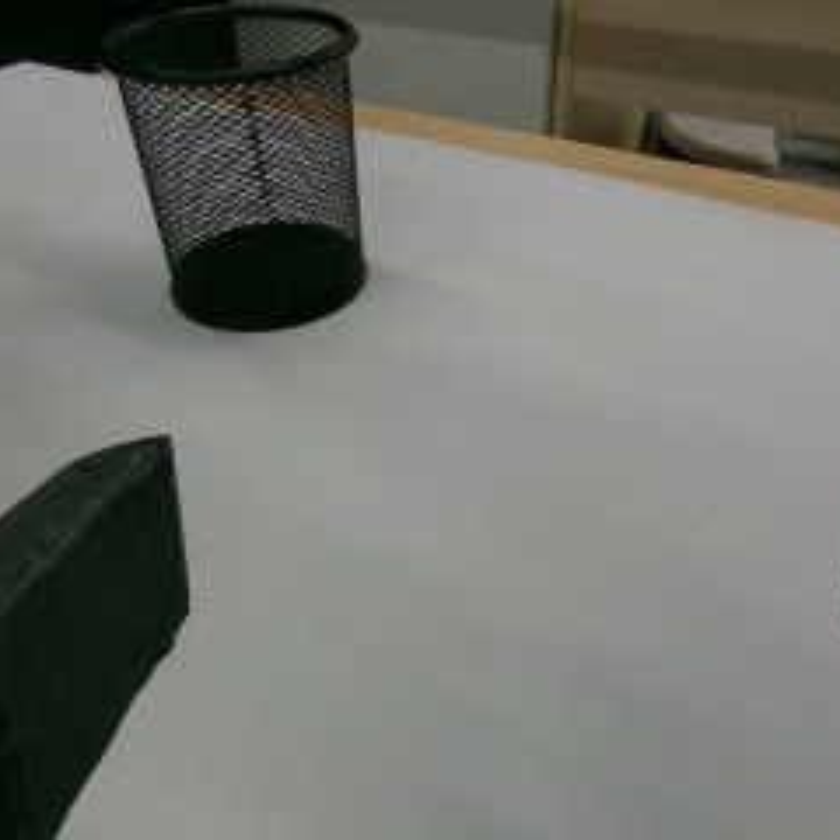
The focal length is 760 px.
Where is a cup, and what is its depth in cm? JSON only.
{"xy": [250, 159], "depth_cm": 25.7}
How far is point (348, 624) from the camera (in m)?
0.194
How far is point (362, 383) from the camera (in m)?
0.272
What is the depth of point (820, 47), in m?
1.211
